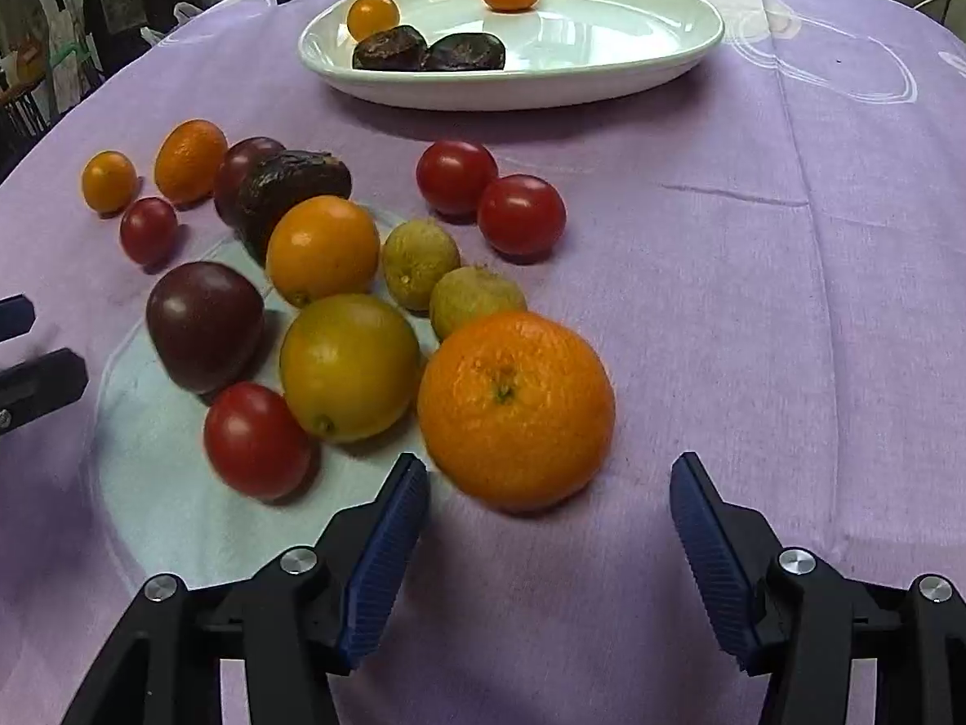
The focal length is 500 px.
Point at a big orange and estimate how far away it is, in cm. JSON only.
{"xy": [516, 409], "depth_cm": 9.8}
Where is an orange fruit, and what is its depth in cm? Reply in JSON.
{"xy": [322, 249], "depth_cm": 13.6}
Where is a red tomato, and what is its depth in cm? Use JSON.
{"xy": [255, 441], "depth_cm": 10.6}
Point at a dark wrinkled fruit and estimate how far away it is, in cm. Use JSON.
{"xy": [291, 188], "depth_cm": 14.7}
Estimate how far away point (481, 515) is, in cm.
12.0
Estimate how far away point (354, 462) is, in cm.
12.8
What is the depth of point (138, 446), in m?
0.12
